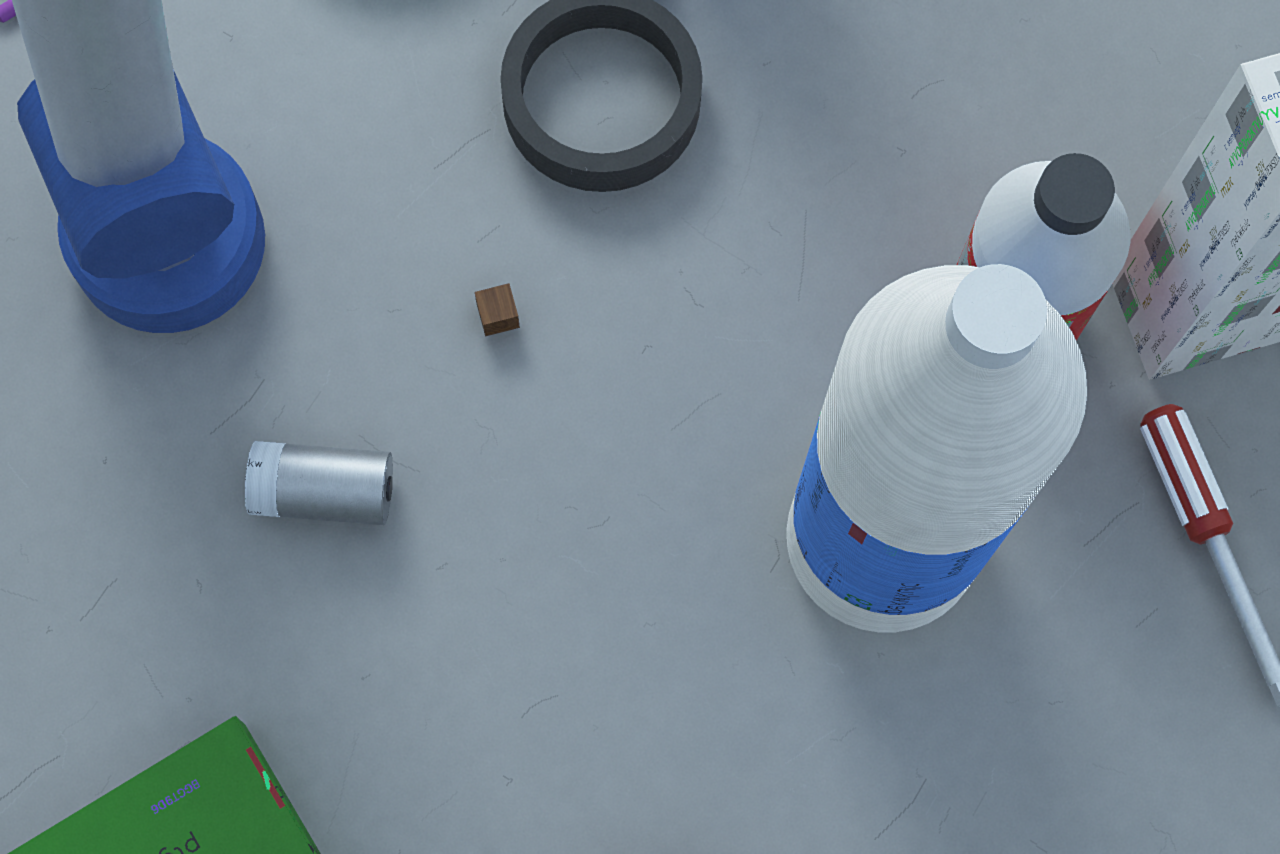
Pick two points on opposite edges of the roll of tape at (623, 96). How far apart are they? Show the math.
True size ~ 9.3 cm
Endpoints: (502, 96), (700, 96)
Size in the image = 700 - 502 = 198 px
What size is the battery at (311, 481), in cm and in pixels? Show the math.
True size ~ 6.4 cm
Endpoints: (246, 477), (391, 488)
Size in the image = sqrt((391 - 246)**2 + (488 - 477)**2) = 145 px
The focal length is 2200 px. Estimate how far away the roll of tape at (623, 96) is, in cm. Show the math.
Distance from the camera = focal length * true size / size in the image = 2200 * 9.3 / 198 = 103.3 cm
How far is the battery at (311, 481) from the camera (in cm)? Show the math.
Distance from the camera = focal length * true size / size in the image = 2200 * 6.4 / 145 = 97.1 cm
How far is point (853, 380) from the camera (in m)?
0.76
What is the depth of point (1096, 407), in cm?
101.4
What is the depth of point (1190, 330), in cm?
95.0
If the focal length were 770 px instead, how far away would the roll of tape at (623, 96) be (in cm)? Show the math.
Distance from the camera = focal length * true size / size in the image = 770 * 9.3 / 198 = 36.2 cm
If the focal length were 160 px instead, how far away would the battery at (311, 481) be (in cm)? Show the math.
Distance from the camera = focal length * true size / size in the image = 160 * 6.4 / 145 = 7.1 cm
